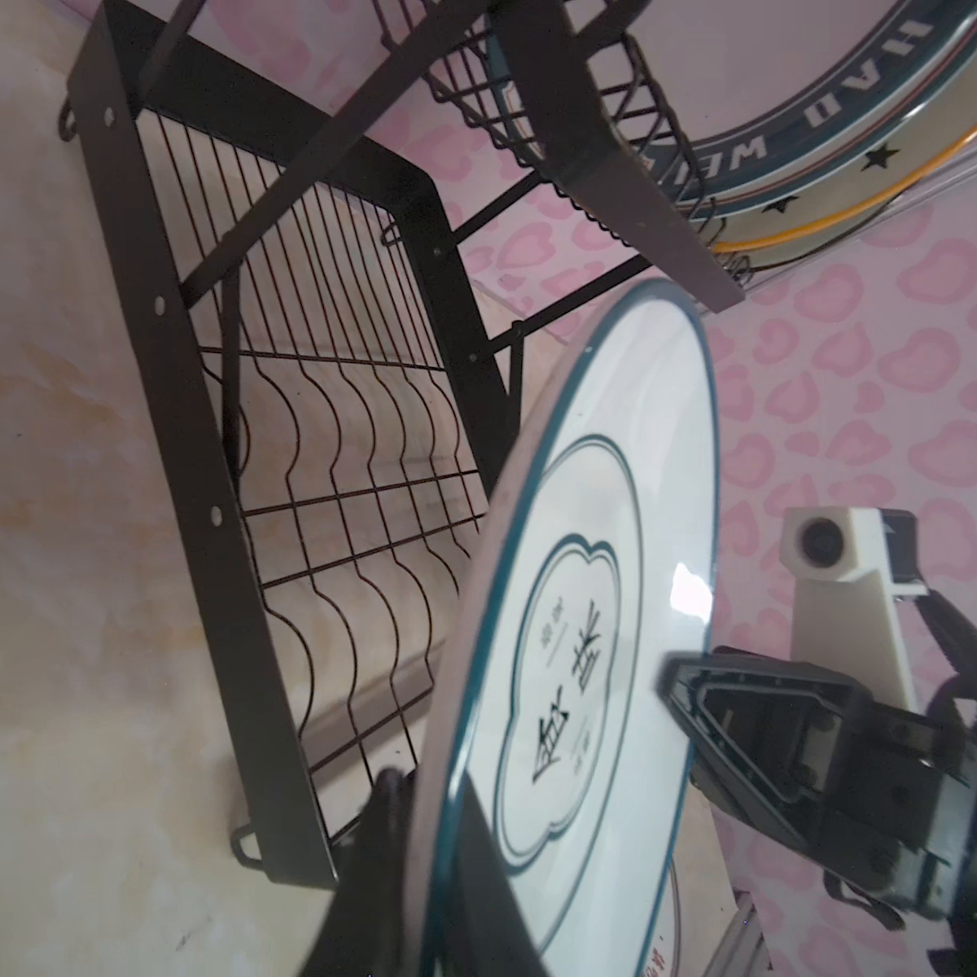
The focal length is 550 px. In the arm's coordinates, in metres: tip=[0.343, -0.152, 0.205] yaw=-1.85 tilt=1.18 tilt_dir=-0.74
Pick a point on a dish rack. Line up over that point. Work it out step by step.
Dish rack: at (332, 401)
Where the gripper would land: (37, 814)
Gap right in the picture ~ 0.105 m
Gap up in the picture ~ 0.233 m
Picture right, in the arm's axes = (cos(yaw), sin(yaw)) = (cos(-1.85), sin(-1.85)) = (-0.276, -0.961)
Picture up, in the arm's axes = (-sin(yaw), cos(yaw)) = (0.961, -0.276)
Move = gap right * picture right + gap up * picture up = 0.105 * (-0.276, -0.961) + 0.233 * (0.961, -0.276) = (0.195, -0.165) m
Target = tip + move = (0.343, -0.152) + (0.195, -0.165) = (0.538, -0.317) m
Distance to move = sqrt(0.195**2 + (-0.165)**2) = 0.255 m
Already lined up (within 0.02 m)? 0.255 >= 0.02, so no
